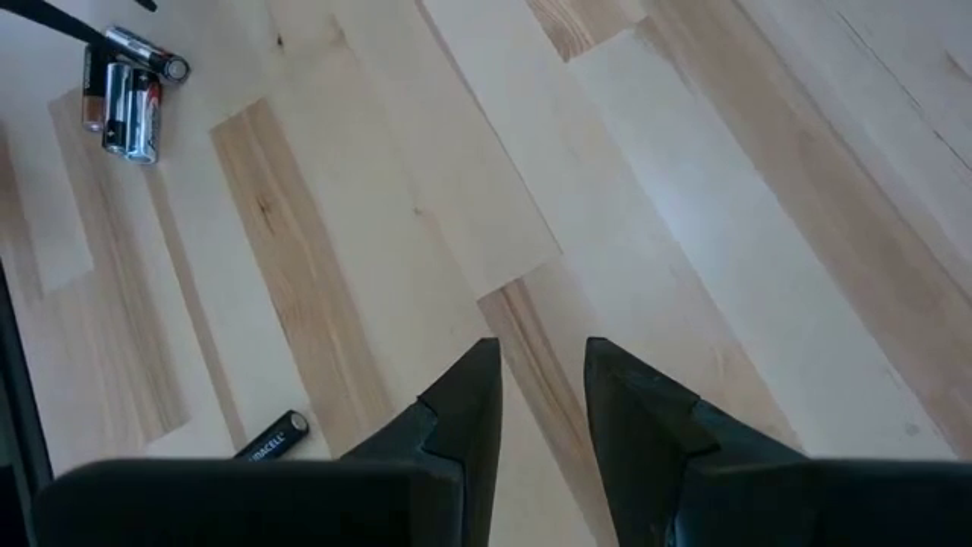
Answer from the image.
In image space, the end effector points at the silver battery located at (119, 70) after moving up.
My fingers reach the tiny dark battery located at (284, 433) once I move 10.0 centimetres left, 8.2 centimetres down and 8.1 centimetres forward.
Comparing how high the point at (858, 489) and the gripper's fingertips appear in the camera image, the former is lower.
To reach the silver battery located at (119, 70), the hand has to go left.
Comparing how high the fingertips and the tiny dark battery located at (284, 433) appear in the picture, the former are higher.
